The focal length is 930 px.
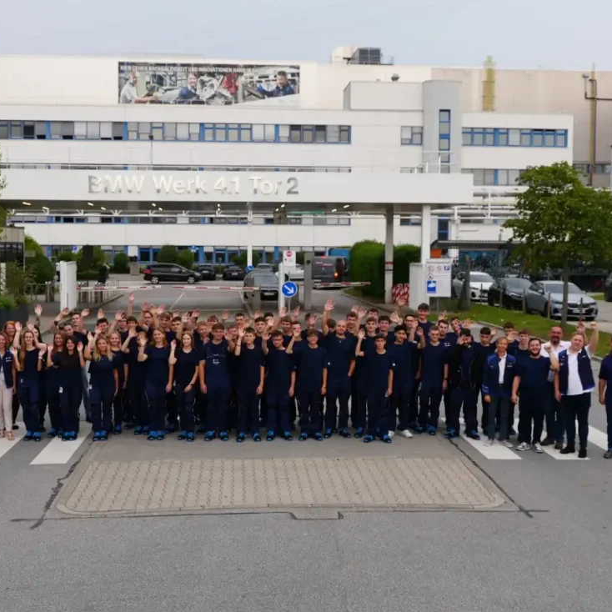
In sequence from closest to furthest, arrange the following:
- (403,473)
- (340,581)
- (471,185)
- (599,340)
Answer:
(340,581), (403,473), (599,340), (471,185)

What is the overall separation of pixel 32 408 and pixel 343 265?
1734 inches

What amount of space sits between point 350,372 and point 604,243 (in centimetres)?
1568

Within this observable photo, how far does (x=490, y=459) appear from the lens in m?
11.9

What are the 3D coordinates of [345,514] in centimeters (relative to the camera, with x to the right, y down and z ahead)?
(39, 204, 912)

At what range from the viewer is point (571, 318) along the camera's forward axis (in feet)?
107

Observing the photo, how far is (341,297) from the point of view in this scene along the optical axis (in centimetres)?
4595

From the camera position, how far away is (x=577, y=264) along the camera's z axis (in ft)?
105

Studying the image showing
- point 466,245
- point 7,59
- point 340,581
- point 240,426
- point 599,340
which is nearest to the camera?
point 340,581

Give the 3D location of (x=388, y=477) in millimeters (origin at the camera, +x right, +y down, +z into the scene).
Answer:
(945, 1972, 10686)

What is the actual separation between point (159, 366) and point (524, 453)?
16.5 feet

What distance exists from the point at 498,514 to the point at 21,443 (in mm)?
6804

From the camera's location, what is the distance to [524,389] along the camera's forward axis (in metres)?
12.4

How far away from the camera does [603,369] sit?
11990mm

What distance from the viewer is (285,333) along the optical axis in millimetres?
13437

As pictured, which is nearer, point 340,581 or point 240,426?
point 340,581

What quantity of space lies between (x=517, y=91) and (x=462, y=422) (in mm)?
66199

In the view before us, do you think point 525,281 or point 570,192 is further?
point 525,281

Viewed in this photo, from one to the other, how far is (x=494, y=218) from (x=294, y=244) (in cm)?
1959

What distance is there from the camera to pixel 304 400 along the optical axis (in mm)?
12910

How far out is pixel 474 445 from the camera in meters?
12.7

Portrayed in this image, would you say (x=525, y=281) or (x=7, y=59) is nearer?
(x=525, y=281)

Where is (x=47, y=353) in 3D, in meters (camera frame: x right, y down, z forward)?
(-3.58, 0.65, 12.80)
